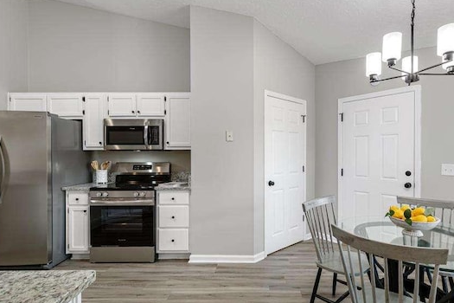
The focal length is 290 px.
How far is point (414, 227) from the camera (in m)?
1.990
